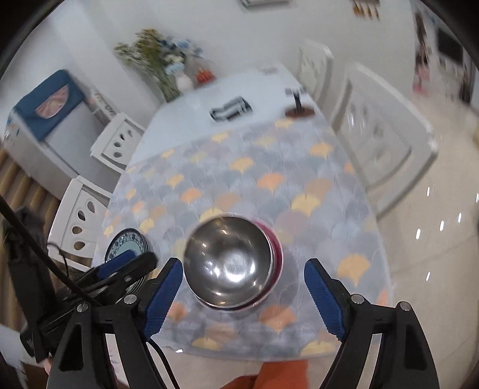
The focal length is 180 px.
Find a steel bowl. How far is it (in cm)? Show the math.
Pixel: (229, 258)
Edge pixels: (194, 229), (264, 296)
Apparent span = sqrt((264 - 194)**2 + (296 - 229)**2) = 97 px
Real span ~ 12.6 cm
Depth = focal length * real span / apparent span = 180 * 12.6 / 97 = 23.4 cm
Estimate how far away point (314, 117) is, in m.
0.442
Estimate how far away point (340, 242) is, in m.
0.271
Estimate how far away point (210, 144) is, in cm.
51.2
